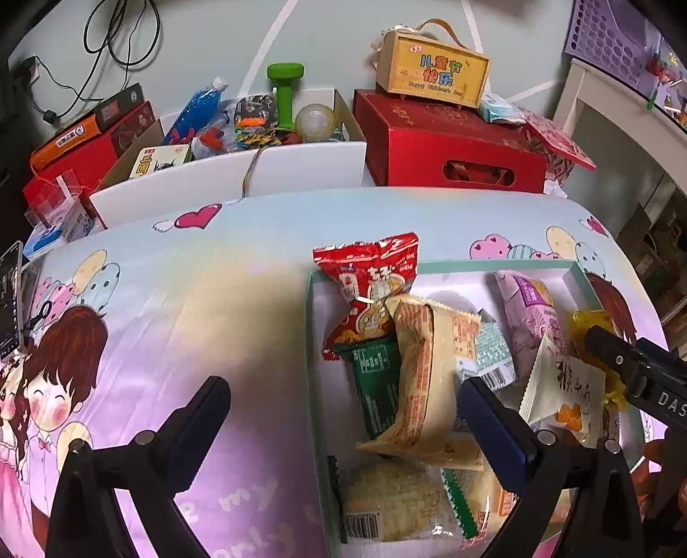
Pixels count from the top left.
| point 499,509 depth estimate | 90 millimeters |
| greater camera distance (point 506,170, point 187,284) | point 506,170 |
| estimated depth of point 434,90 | 436 millimeters |
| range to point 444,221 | 295 millimeters |
